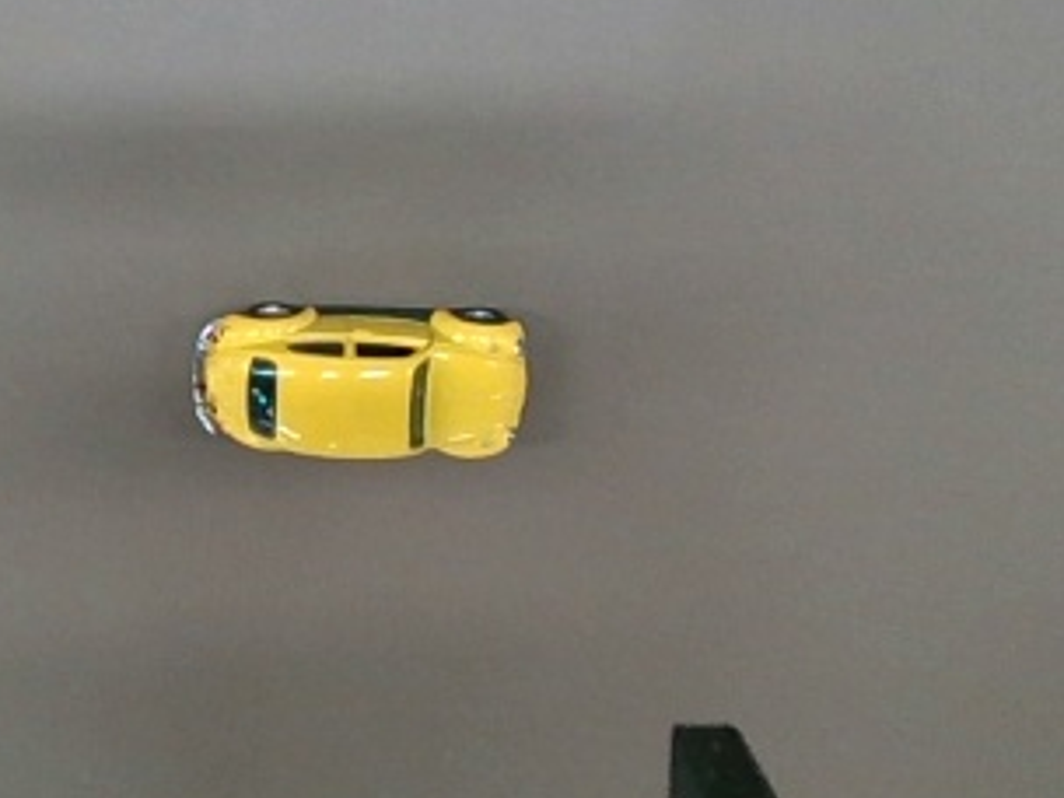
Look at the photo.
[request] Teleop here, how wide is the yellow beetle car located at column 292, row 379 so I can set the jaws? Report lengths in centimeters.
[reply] 4.7
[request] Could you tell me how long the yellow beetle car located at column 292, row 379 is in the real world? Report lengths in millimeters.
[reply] 106
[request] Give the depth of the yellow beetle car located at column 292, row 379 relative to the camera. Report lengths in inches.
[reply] 16.7
